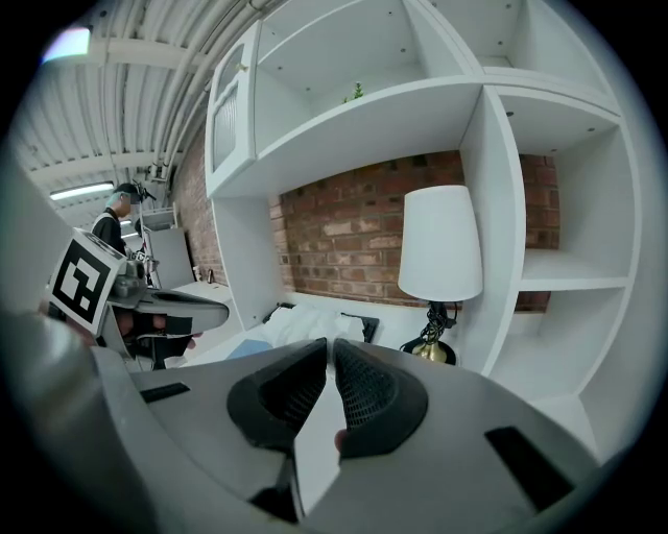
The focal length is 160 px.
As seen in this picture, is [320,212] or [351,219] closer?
[351,219]

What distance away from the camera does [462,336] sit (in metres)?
0.299

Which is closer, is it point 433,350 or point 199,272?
point 433,350

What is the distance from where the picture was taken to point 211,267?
4.764 ft

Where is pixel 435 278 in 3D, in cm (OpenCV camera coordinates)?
(15.4, 2.3, 21.0)

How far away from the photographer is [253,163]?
0.289 m

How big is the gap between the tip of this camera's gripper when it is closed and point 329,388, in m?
0.287

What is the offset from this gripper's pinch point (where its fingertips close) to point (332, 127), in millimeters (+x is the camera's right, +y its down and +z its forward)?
(7, -275, 105)

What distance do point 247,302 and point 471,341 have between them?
0.681 meters

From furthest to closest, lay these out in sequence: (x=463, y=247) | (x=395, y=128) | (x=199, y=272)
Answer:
1. (x=199, y=272)
2. (x=395, y=128)
3. (x=463, y=247)

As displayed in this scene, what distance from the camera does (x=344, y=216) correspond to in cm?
54.3

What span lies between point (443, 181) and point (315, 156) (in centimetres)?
34.9

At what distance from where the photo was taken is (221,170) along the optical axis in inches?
13.37

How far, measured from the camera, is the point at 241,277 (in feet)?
1.759

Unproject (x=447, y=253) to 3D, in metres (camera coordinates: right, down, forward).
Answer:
(0.167, -0.014, 0.200)

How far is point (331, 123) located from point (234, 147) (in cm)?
27.0

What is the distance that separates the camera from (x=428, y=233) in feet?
0.704

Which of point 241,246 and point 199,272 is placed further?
point 199,272

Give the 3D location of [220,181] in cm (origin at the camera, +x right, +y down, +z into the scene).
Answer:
(-30.5, -22.3, 35.0)

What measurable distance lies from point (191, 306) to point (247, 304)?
0.473 metres

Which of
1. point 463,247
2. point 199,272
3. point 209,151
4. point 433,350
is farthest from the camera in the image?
point 199,272

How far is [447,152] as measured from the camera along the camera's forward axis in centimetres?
32.7

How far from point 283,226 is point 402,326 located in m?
0.640

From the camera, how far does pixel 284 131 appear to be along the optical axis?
33.7 centimetres

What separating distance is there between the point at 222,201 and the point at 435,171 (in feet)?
2.225

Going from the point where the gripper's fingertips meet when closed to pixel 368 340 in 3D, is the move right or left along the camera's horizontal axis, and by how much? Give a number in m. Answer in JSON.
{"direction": "right", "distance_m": 0.105}

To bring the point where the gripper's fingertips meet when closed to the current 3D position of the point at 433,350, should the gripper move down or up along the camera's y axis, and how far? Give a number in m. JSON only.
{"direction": "down", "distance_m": 0.141}
